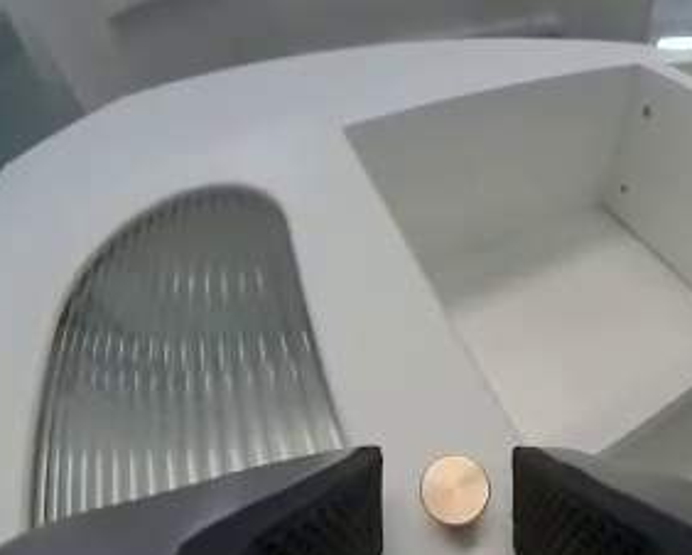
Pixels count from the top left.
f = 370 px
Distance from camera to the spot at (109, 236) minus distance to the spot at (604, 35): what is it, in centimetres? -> -330.3 cm
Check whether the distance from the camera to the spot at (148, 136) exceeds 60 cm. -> yes
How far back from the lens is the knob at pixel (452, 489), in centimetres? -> 9.6 cm
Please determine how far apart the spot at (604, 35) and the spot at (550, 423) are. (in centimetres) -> 568.8 cm
